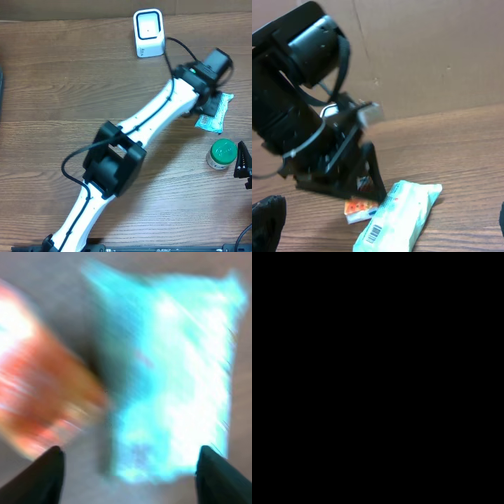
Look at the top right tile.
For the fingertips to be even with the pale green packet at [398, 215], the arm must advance 15.5 centimeters.
